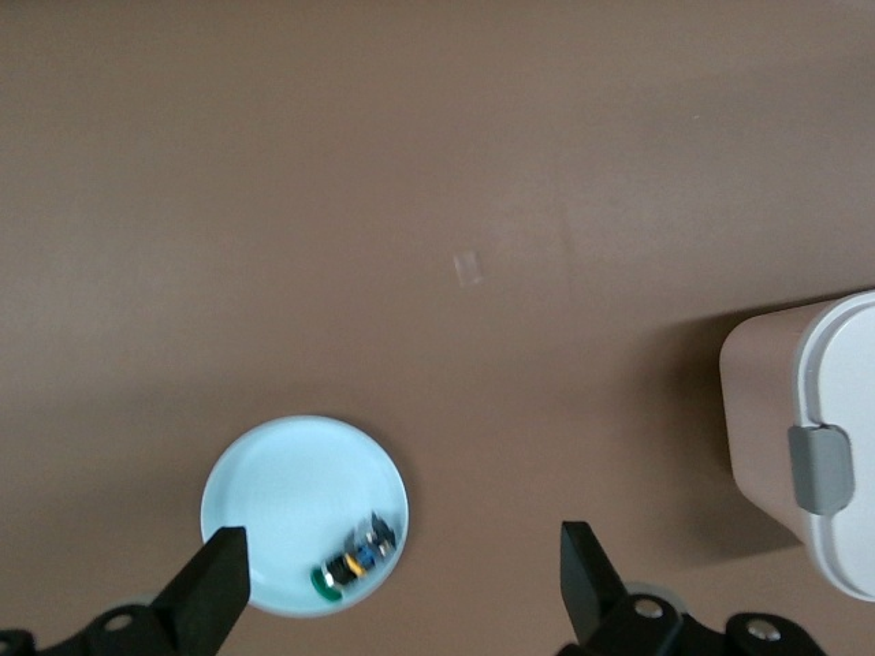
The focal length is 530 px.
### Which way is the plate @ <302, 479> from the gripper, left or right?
left

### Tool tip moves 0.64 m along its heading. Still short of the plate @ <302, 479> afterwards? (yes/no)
No.

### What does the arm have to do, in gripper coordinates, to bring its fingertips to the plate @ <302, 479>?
0.120 m left, 0.102 m down and 0.322 m forward.

